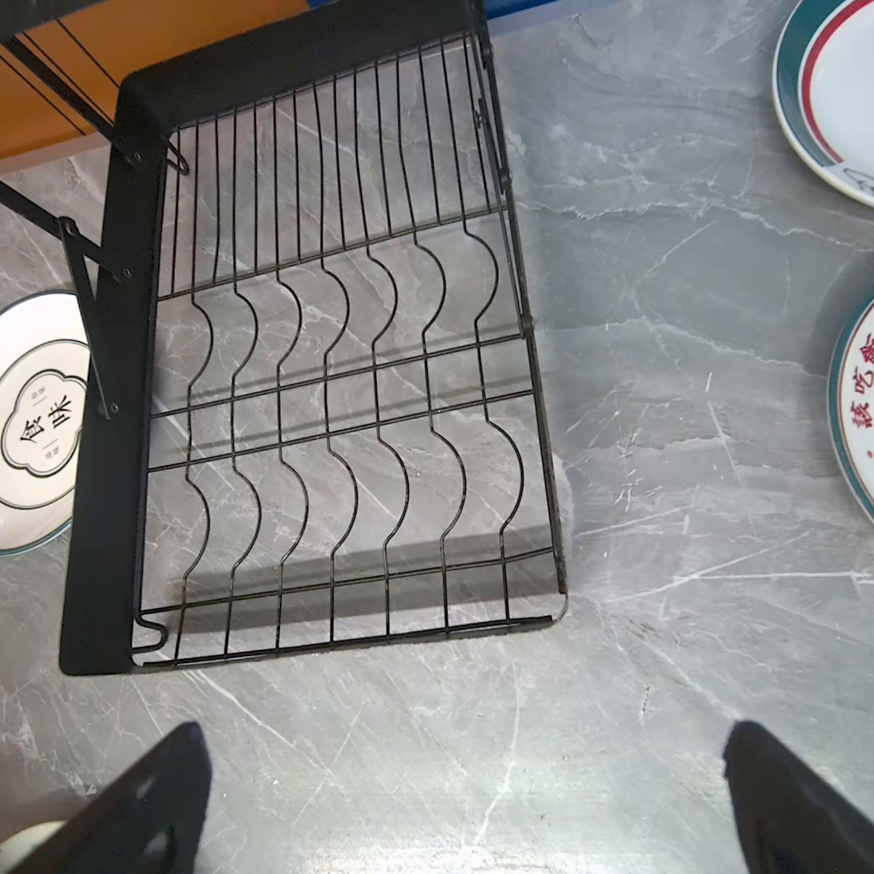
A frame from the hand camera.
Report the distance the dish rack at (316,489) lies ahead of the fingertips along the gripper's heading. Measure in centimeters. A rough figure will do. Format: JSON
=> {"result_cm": 25}
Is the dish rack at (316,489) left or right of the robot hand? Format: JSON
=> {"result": "left"}
